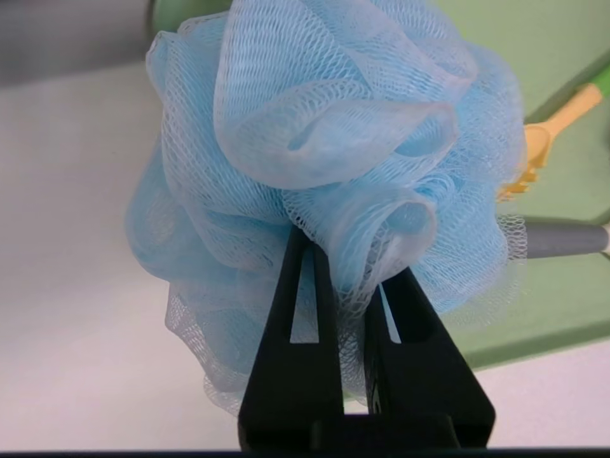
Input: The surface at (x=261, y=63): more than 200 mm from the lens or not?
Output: No.
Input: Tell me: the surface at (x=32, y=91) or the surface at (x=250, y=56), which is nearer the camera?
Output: Between the surface at (x=250, y=56) and the surface at (x=32, y=91), the nearer to the camera turns out to be the surface at (x=250, y=56).
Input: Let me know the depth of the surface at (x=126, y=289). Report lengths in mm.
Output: The surface at (x=126, y=289) lies at roughly 249 mm from the camera.
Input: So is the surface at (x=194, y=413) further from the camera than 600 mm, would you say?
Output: No.
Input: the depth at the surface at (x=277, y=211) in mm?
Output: The surface at (x=277, y=211) lies at roughly 145 mm from the camera.
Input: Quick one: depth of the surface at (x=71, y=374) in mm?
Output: The surface at (x=71, y=374) sits 249 mm from the camera.
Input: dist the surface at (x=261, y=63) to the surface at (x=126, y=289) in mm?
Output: The direct distance between the surface at (x=261, y=63) and the surface at (x=126, y=289) works out to 175 mm.
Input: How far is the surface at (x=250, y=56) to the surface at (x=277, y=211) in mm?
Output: A string stretched from the surface at (x=250, y=56) to the surface at (x=277, y=211) would measure 52 mm.
